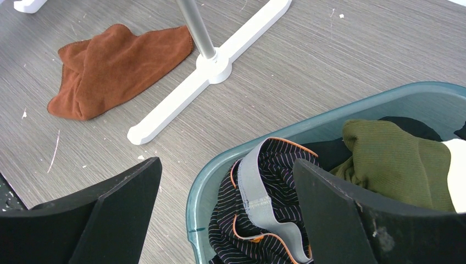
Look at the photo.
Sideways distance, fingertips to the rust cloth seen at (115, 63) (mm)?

195 mm to the left

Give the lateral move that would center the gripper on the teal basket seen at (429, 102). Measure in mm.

232 mm to the right

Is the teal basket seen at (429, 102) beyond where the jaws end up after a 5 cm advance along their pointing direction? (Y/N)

Y

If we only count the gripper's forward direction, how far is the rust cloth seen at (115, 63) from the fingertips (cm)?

around 27.7 cm

